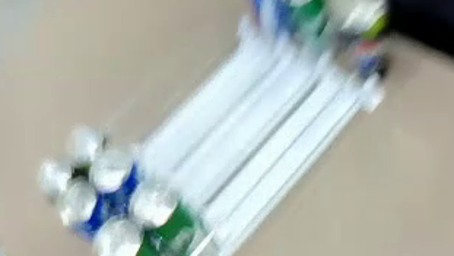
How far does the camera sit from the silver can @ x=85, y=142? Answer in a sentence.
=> The camera is 0.600 m from the silver can @ x=85, y=142.
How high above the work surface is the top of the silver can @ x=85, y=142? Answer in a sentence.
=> It reaches 0.127 m.
